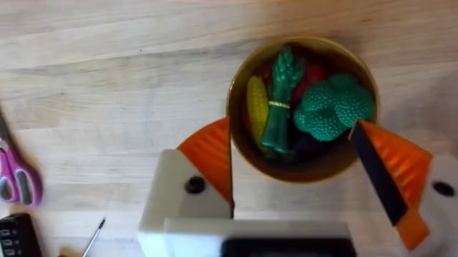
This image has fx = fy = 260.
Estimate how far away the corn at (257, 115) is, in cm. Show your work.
Physical span ≈ 7.9 cm
Endpoints: (257, 76), (257, 146)
Span in pixels = 146 - 76 = 70 px
Distance = focal length × physical span / span in pixels = 260 × 7.9 / 70 = 29.3 cm
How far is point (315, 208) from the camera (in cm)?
33.7
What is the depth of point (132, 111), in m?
0.38
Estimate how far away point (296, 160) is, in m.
0.29
